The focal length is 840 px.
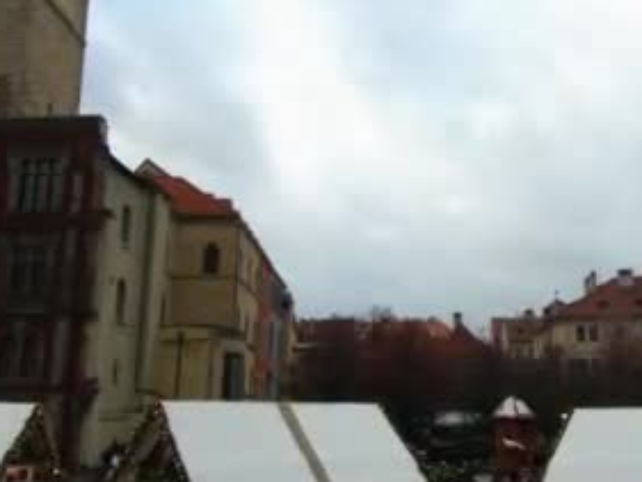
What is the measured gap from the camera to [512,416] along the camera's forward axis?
27.5 m

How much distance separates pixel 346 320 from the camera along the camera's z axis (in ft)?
203

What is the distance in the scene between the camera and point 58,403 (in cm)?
3333

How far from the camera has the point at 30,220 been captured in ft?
117

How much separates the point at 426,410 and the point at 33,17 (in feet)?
96.4

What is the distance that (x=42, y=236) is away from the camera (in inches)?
1398

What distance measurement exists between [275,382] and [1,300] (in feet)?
90.5

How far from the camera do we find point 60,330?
34088mm

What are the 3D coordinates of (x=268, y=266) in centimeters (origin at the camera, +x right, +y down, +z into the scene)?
(-326, 163, 5435)

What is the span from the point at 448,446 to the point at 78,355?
1730cm

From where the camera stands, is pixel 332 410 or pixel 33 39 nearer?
pixel 332 410

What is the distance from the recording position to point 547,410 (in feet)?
151

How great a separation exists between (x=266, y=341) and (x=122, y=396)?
59.3 ft

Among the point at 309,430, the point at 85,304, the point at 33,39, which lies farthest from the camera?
the point at 33,39

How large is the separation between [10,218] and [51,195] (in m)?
1.87

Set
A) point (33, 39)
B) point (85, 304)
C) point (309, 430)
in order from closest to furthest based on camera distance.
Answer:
point (309, 430), point (85, 304), point (33, 39)

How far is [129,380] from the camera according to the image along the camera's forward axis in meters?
38.2

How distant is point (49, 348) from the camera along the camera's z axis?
3407 cm

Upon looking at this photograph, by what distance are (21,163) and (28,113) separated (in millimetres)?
6535

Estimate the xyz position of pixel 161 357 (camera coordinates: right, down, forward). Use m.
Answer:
(-7.42, 5.50, 40.47)

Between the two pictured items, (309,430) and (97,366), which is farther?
(97,366)

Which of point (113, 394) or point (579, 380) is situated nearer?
point (113, 394)

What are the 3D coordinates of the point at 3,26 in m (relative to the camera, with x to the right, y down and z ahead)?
(-15.17, -10.35, 42.25)
